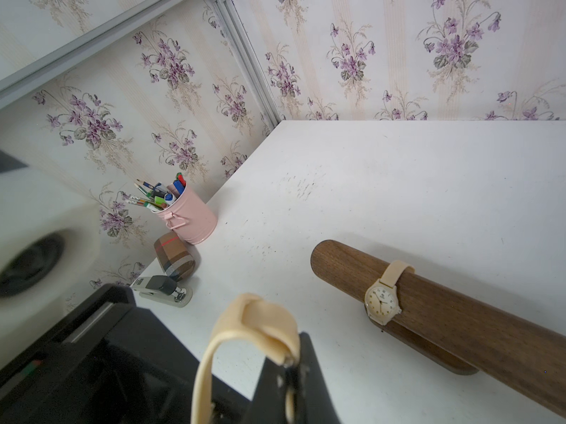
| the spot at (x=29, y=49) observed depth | 43.8 centimeters. |
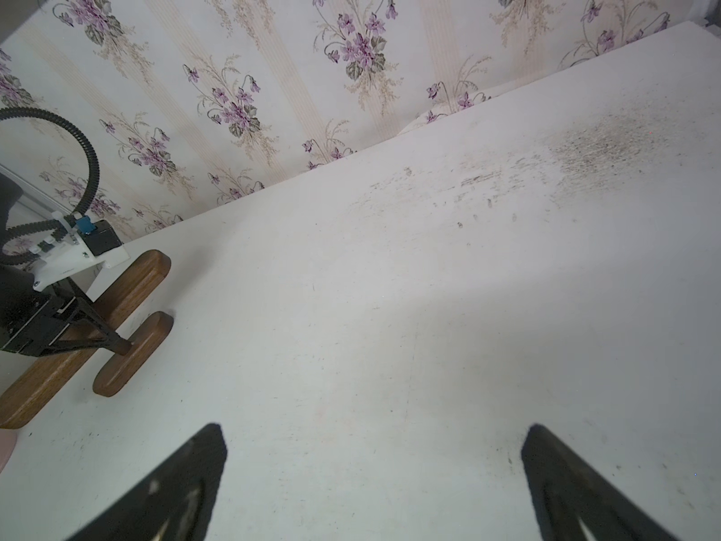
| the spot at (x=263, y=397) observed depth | 32.6 centimeters. |
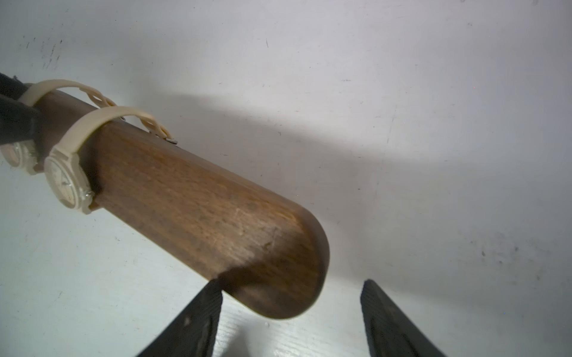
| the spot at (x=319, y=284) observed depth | 8.1 centimeters. |
